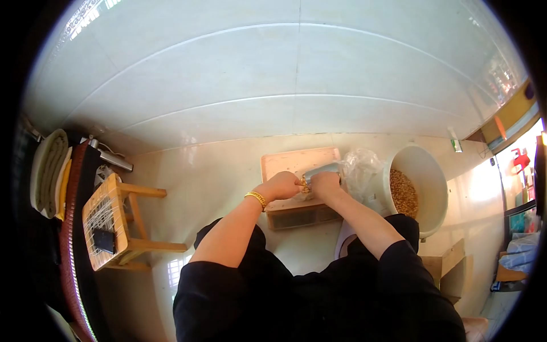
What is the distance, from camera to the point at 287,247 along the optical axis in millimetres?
710

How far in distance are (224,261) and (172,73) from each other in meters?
0.551

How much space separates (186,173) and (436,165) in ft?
3.923

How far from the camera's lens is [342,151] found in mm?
898

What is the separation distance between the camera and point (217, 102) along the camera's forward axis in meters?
0.615

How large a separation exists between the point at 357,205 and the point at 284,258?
428 millimetres

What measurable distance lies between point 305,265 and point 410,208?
0.516 m

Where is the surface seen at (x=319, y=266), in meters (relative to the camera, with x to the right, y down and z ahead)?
(0.158, 0.359, 0.618)

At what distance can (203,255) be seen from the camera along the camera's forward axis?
222mm

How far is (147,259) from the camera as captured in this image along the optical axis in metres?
0.652

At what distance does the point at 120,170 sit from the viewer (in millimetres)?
832

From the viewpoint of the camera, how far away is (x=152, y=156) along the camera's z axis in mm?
895

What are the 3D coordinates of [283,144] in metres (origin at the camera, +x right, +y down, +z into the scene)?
(0.024, -0.156, 0.872)

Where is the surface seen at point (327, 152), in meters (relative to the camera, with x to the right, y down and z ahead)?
(0.204, -0.100, 0.725)

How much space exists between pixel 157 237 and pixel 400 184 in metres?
1.251

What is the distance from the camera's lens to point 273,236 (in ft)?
2.411

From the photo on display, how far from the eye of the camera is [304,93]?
1.979 feet

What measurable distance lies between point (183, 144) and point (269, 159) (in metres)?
0.532
